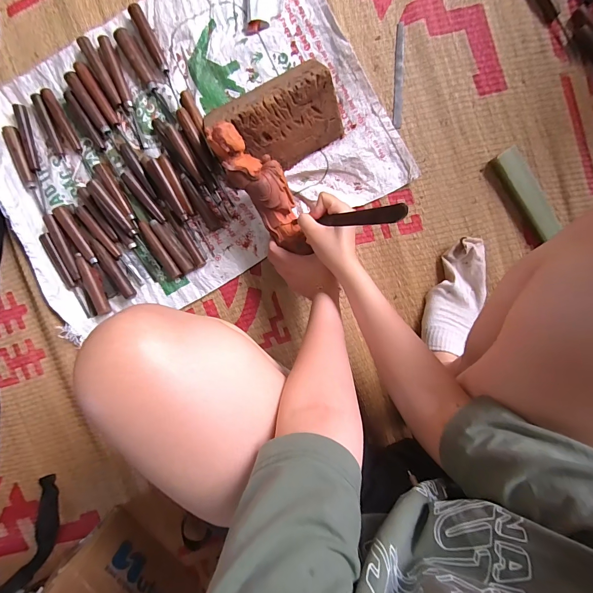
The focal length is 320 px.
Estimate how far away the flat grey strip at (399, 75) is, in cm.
53.8
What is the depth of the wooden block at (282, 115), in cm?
51.3
